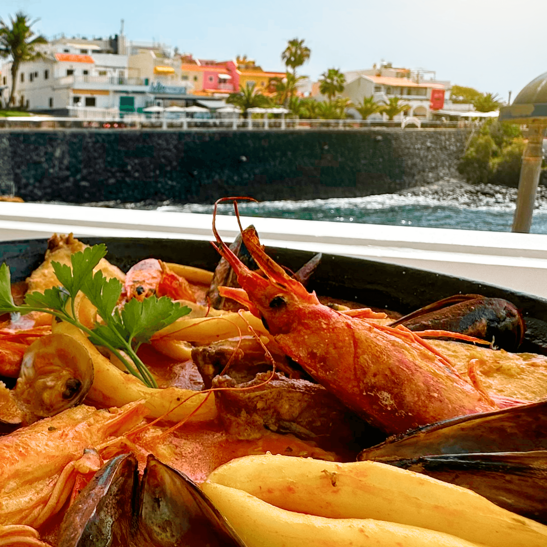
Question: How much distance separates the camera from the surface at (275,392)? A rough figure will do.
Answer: 12 in

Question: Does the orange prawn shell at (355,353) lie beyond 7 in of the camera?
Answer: yes

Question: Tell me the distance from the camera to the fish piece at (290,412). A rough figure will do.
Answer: 12 in

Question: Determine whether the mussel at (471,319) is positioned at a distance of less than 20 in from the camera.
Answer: yes

